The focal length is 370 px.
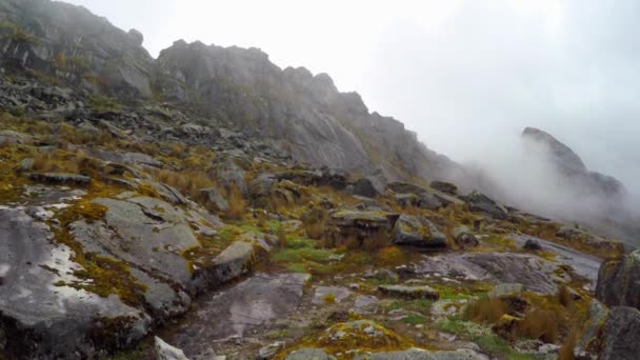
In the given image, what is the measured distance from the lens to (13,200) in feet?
32.6

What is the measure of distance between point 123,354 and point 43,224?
449cm

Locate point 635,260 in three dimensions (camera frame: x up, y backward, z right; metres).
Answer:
(-1.42, -6.47, 5.57)

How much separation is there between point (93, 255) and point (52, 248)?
78 centimetres

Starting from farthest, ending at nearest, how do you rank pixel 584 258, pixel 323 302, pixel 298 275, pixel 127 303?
pixel 584 258
pixel 298 275
pixel 323 302
pixel 127 303

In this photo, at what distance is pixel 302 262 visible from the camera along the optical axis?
13.9 m

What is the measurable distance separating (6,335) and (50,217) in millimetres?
4620

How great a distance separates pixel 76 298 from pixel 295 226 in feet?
43.8

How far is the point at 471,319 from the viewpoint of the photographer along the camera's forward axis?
8.12 m

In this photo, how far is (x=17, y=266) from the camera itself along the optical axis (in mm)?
6840

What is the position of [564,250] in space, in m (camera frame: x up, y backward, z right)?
(-4.20, -22.00, 14.69)

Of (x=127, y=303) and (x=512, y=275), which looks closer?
(x=127, y=303)

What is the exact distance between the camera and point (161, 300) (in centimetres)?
796

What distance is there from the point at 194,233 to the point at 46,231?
4369 mm

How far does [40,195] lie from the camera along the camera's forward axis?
35.3 feet

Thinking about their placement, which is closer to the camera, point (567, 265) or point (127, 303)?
point (127, 303)

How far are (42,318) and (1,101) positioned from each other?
35887mm

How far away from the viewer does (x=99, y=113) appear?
121 ft

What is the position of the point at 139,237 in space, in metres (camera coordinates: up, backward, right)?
(-1.57, -10.05, -4.95)

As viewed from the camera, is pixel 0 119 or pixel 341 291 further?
pixel 0 119

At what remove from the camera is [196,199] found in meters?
19.0

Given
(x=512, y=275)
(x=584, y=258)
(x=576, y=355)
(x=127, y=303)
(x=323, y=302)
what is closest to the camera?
(x=576, y=355)

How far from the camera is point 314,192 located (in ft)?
97.0
